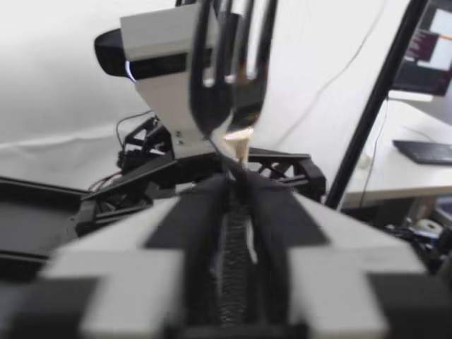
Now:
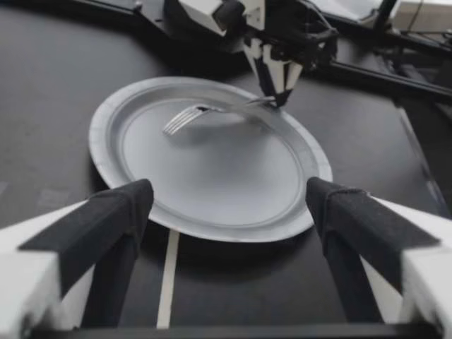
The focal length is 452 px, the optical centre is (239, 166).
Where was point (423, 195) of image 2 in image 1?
out of view
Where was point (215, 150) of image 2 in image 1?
out of view
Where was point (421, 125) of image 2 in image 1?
out of view
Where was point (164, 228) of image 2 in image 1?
out of view
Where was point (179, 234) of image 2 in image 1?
out of view
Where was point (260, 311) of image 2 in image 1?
out of view
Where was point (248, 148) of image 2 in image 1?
out of view
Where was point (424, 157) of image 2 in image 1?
out of view
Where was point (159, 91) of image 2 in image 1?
out of view
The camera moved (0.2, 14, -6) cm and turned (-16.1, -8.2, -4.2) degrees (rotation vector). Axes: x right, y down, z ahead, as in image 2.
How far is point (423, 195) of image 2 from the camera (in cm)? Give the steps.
In image 1: out of view, so can't triangulate
Depth ≈ 52.5 cm
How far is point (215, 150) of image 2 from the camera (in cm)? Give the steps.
In image 1: out of view, so can't triangulate
Depth ≈ 48.2 cm
